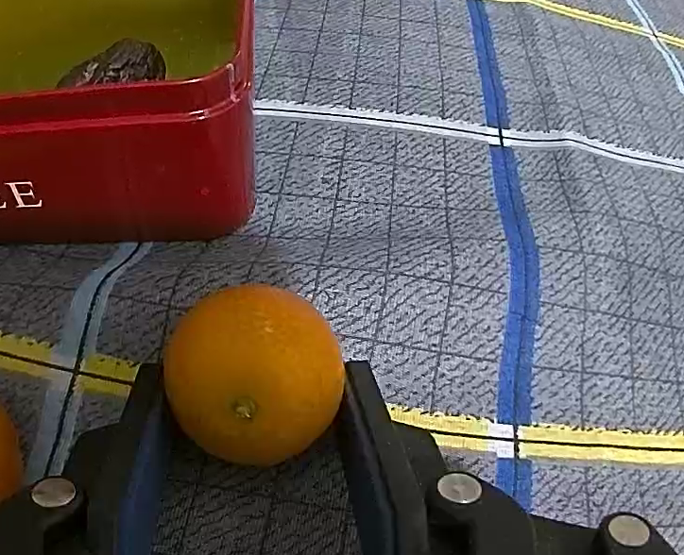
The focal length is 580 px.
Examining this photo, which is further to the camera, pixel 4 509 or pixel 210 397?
pixel 210 397

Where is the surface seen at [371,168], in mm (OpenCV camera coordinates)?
(9, -33, 177)

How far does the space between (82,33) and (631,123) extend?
0.752 ft

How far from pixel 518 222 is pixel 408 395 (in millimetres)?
67

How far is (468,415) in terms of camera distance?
132 mm

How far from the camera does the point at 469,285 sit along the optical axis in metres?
0.15

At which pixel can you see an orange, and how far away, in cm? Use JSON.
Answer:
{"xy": [252, 373], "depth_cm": 9.9}

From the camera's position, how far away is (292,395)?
100 millimetres

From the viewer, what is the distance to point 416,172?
178 mm

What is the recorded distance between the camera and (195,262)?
14.9cm

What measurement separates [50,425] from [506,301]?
0.12m

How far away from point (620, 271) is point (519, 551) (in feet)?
0.38

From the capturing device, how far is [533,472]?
4.93 inches

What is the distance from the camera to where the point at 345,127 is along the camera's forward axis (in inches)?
7.38

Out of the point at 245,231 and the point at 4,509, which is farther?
the point at 245,231

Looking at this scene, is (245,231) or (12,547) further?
(245,231)

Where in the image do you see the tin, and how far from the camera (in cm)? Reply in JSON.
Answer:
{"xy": [29, 196], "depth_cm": 13.2}

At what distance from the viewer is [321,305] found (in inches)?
5.76

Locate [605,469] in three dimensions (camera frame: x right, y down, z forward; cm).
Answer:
(6.5, 4.7, 12.6)
